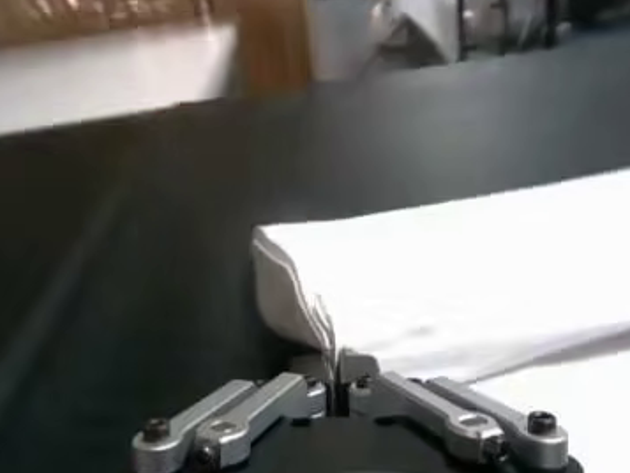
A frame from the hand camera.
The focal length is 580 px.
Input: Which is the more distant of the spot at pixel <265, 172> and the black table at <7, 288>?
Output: spot at pixel <265, 172>
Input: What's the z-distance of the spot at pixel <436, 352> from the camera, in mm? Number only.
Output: 256
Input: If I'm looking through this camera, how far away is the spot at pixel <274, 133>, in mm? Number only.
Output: 468
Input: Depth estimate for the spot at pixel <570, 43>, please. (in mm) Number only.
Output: 3311
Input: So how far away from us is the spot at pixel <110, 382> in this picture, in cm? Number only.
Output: 24.9
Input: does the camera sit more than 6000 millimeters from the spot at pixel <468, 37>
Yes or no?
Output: No
